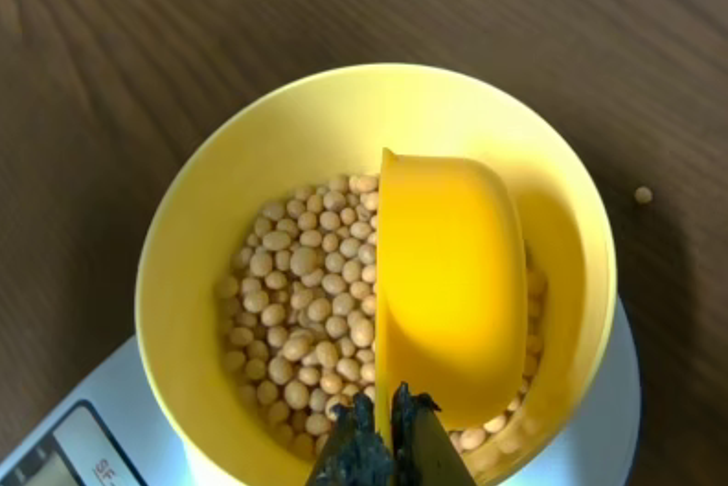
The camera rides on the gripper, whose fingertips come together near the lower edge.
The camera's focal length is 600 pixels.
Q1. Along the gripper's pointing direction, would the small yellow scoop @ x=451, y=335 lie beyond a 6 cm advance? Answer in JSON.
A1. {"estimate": false}

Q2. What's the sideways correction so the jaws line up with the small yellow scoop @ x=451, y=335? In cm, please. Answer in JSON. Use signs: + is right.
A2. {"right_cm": 1.5}

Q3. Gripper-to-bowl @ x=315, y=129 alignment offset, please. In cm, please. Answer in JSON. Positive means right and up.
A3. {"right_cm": -1.7, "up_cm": 2.7}

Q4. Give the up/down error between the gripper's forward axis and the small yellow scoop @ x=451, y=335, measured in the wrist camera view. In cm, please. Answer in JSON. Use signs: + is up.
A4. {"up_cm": 0.9}

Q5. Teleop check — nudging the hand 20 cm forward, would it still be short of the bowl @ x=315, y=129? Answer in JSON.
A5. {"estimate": false}

